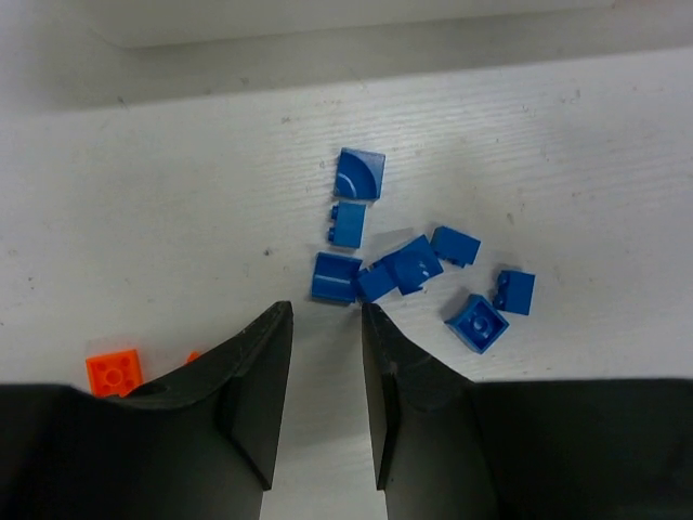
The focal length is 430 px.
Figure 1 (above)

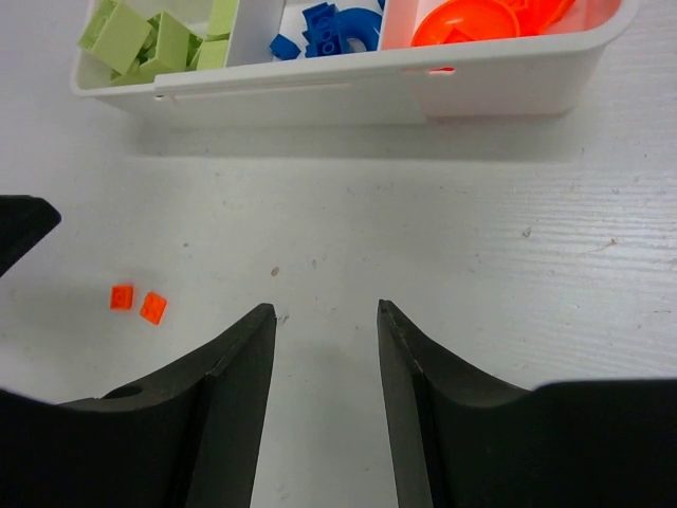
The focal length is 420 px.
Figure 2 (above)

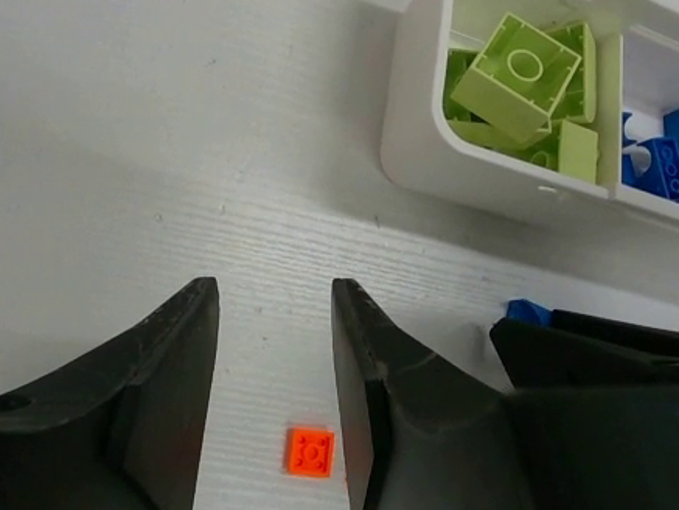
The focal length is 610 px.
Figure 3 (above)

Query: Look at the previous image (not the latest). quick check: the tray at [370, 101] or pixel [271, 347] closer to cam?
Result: Pixel [271, 347]
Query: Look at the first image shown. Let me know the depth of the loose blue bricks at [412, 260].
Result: 0.150 m
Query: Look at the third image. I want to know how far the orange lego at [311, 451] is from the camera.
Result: 0.228 m
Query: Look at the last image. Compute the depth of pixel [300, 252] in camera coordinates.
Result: 0.240 m
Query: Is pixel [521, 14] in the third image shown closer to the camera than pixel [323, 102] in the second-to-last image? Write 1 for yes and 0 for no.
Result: 0
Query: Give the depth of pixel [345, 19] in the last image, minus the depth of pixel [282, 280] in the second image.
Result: 0.036 m
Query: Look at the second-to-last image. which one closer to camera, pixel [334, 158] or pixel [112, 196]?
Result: Pixel [334, 158]
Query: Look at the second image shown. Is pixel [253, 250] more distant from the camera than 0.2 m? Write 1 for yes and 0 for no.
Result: 1
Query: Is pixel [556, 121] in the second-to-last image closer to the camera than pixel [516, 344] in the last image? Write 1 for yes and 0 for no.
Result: 1
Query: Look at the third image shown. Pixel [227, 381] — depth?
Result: 0.221 m
